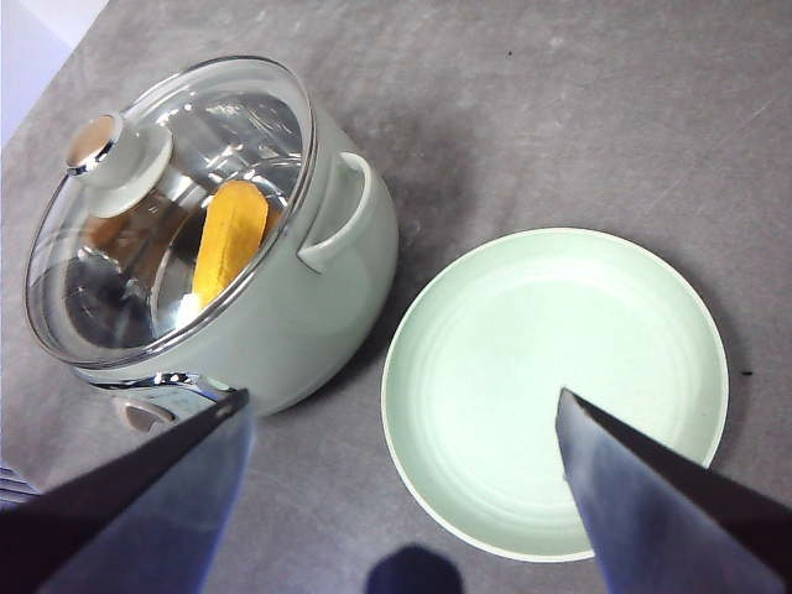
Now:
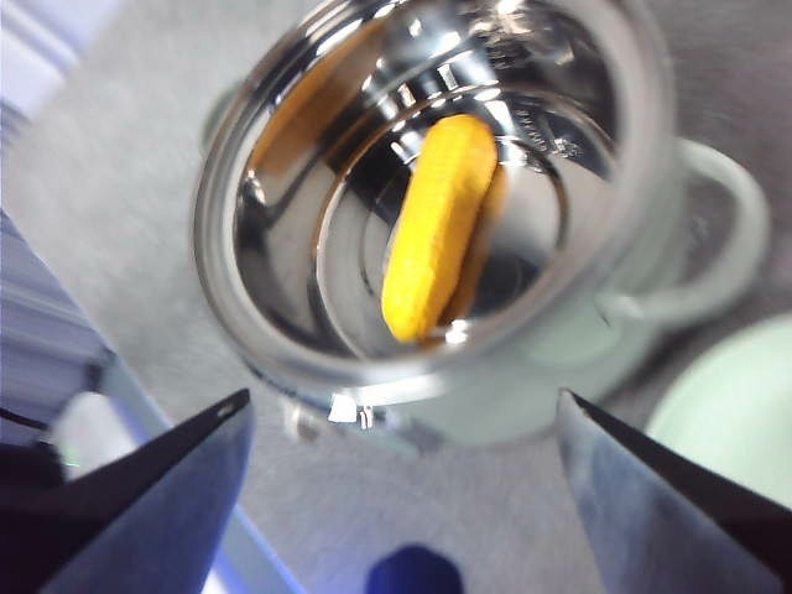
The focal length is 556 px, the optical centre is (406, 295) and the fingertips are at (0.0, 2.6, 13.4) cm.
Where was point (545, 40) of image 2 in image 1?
[263, 122]
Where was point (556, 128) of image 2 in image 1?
[290, 175]
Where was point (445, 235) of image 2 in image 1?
[228, 260]
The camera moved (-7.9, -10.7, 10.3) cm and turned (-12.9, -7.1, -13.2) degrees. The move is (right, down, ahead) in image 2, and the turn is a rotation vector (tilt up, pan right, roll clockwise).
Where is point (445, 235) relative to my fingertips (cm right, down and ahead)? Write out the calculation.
In image 1: (228, 260)
Lens distortion: small
With the camera's turn undone = (228, 260) rotated by (12.9, 7.1, 13.2) degrees = (322, 101)
Disparity in y = 101 - 235 = -134 px
Pixels from centre = 101 - 295 = -194 px
Depth = (focal length · move down - pixels from centre · move ahead) / disparity = (556 · (-10.7) - (-194) · 10.3) / (-134) = (-5949.2 - (-1998.2)) / (-134) = -3951 / (-134) = 29.5 cm
Right of the camera = (x - centre x) · depth / focal length = (445 - 406) · 29.5 / 556 = 2.1 cm
Down from the camera = (y - centre y) · depth / focal length = (235 - 295) · 29.5 / 556 = -3.2 cm
Offset = (right, down, depth) - fingertips = (2.1, -3.2, 29.5) - (0.0, 2.6, 13.4) = (2.1, -5.8, 16.1) cm
Between the fingers? no
